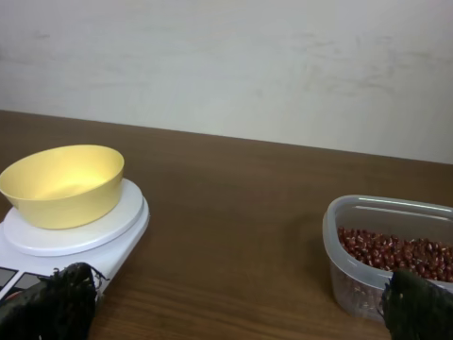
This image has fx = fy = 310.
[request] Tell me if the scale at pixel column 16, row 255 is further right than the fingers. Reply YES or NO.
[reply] NO
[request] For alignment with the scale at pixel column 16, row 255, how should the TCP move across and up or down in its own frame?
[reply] Move the gripper 22.2 cm to the left and 12.7 cm down.
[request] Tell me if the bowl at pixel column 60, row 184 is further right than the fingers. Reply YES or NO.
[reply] NO
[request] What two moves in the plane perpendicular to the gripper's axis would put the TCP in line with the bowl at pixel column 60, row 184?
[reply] The alignment correction needed for the bowl at pixel column 60, row 184 in the gripper frame is 22.4 cm to the left and 9.9 cm down.
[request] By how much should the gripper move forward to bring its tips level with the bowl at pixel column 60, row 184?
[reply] About 25.6 cm along the axis.
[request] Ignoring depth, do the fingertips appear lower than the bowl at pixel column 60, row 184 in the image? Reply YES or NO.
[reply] YES.
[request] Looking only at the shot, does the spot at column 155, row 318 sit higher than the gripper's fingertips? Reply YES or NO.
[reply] NO.
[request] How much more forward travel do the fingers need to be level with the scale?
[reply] 16.0 cm from the fingertips.
